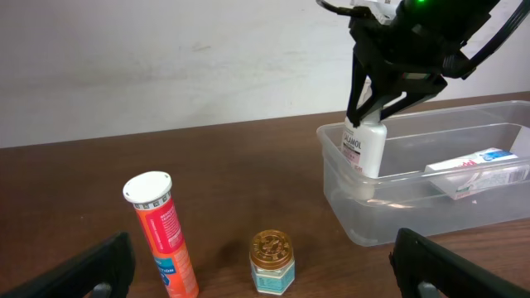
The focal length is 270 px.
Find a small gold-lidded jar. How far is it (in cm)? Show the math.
Position in the image: (271, 245)
Opposite edges: (251, 262), (294, 262)
Span in pixels = 294 - 251 = 43 px
Actual span ~ 3.9 cm
Distance from the camera = focal length * actual span / span in pixels = 270 * 3.9 / 43 = 24.5 cm
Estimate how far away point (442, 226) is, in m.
0.295
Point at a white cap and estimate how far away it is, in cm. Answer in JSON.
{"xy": [147, 186], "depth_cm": 19.7}
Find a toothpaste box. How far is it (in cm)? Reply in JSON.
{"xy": [460, 185], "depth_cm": 25.7}
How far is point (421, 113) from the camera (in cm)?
36.1
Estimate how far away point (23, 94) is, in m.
0.543
